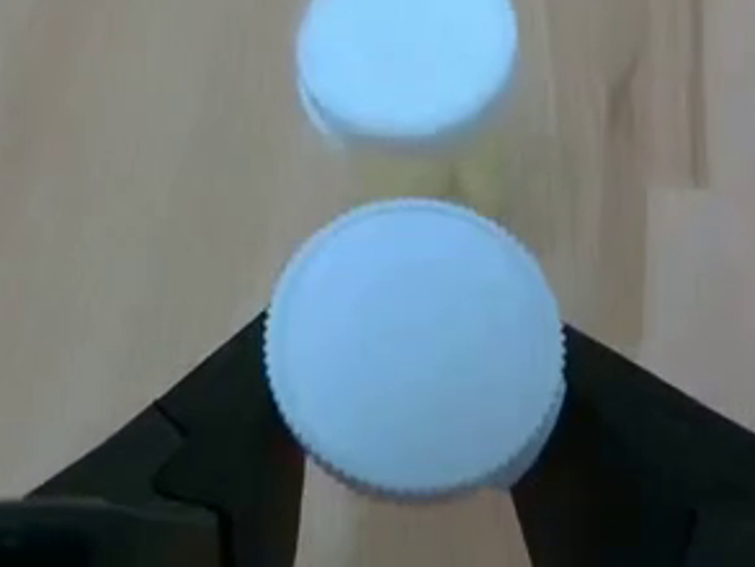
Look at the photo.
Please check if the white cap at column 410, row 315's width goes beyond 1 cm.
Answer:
yes
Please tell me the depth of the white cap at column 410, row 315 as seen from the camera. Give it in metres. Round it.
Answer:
~0.07 m
